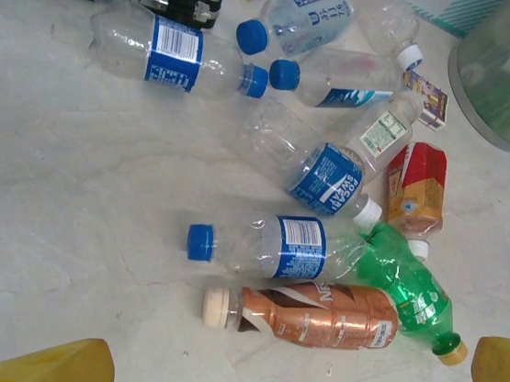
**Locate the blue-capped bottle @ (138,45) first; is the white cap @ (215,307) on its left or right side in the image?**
right

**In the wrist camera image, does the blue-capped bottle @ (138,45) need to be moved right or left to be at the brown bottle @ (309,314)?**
right

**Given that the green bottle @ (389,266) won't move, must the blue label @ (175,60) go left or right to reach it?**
right

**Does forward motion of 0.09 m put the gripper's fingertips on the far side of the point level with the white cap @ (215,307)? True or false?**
false

